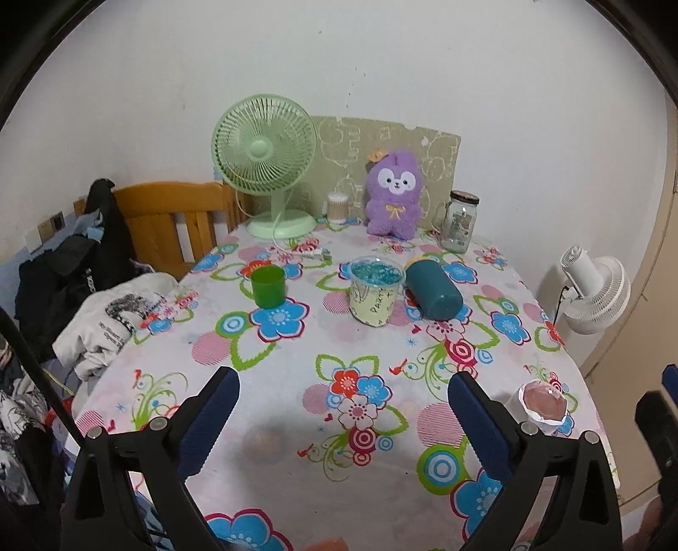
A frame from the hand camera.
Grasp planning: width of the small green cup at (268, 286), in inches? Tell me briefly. Close to 1.9 inches.
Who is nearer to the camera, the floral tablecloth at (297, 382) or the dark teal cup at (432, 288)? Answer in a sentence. It looks like the floral tablecloth is nearer.
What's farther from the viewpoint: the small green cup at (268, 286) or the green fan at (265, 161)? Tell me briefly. The green fan, I'd say.
